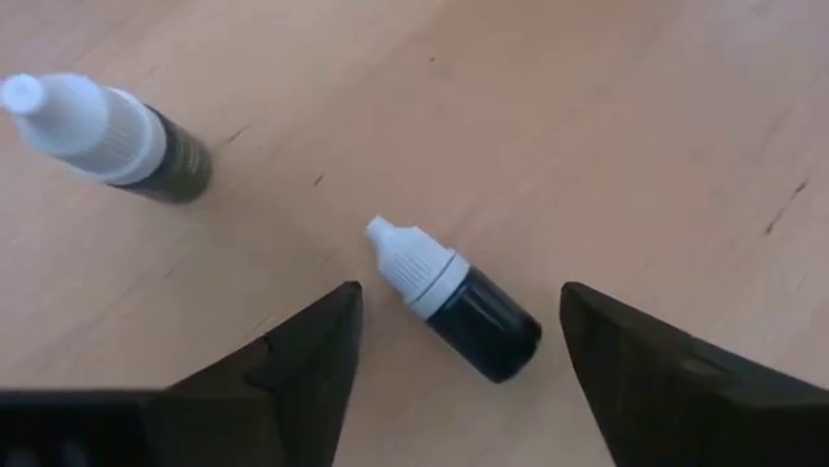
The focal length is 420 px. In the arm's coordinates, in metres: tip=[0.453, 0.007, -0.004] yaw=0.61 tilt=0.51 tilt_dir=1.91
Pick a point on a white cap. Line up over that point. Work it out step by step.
White cap: pixel (420, 267)
Spot straight below the gripper: (455, 304)
Error right in the image: about -0.011 m
Error up in the image: about 0.008 m
Image right, in the arm's axes = (cos(yaw), sin(yaw)) = (cos(0.61), sin(0.61)) = (0.820, 0.573)
Image up, in the arm's axes = (-sin(yaw), cos(yaw)) = (-0.573, 0.820)
Move = error right * image right + error up * image up = -0.011 * (0.820, 0.573) + 0.008 * (-0.573, 0.820) = (-0.014, 0.000) m
Target = tip + move = (0.453, 0.007) + (-0.014, 0.000) = (0.439, 0.007) m
Distance to move = sqrt((-0.014)^2 + 0.000^2) = 0.014 m
Lined up to begin with (within 0.02 m)? 0.014 < 0.02, so yes
